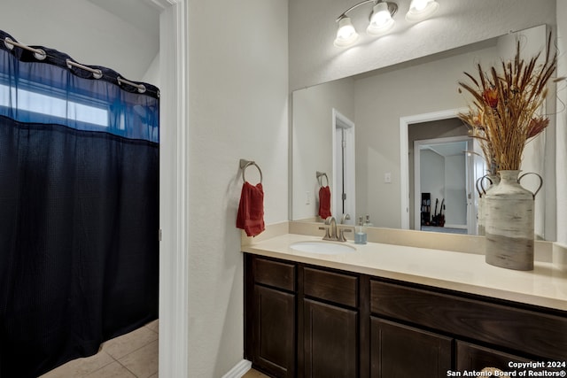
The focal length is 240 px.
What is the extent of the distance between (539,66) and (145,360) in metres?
2.89

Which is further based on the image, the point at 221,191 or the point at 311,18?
the point at 311,18

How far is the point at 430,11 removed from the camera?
4.70ft

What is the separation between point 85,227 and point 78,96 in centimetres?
97

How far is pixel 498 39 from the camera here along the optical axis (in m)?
1.29

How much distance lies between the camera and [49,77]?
1601 millimetres

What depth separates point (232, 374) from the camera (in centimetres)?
145

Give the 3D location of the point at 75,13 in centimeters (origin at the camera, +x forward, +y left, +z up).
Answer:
(182, 158, 133)

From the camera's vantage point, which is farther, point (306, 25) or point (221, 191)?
point (306, 25)

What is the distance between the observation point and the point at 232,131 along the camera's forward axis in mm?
1487

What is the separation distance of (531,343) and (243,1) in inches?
87.1

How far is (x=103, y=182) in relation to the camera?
1.88 m

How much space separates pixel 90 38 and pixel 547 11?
2988 mm

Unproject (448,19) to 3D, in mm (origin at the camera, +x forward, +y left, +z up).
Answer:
(1403, -968, 991)

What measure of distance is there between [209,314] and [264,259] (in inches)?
16.6

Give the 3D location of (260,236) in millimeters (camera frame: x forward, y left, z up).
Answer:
(1676, 164, -335)

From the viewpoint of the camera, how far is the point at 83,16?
1862mm

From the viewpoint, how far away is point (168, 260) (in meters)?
1.19

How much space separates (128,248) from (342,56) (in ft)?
7.61

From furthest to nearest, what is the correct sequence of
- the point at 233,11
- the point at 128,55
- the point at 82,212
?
the point at 128,55, the point at 82,212, the point at 233,11

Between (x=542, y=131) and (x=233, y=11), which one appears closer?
(x=542, y=131)

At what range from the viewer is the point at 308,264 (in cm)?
129

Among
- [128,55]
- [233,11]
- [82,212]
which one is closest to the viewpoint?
[233,11]
